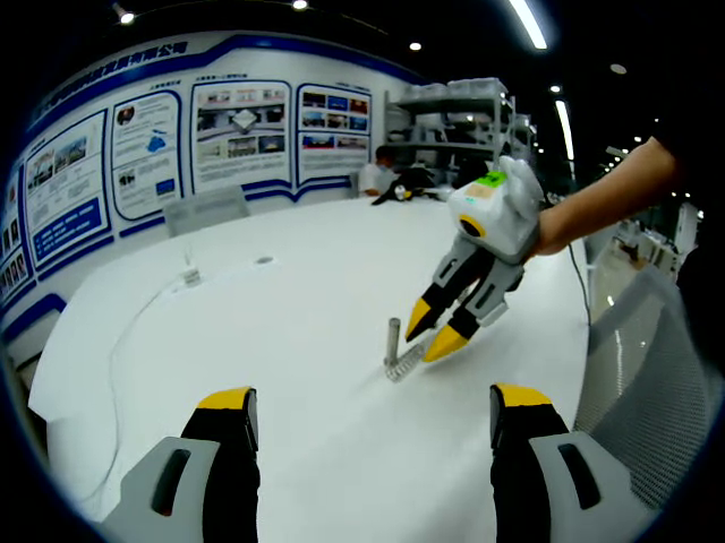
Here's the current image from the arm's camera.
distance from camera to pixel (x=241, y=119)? ~153.5 cm
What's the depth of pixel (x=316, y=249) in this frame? ~56.3 cm
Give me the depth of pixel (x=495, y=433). ~6.9 cm
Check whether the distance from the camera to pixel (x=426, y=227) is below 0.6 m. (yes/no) No
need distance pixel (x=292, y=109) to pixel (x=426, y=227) ~200.9 cm
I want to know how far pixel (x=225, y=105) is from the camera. ~137.9 cm
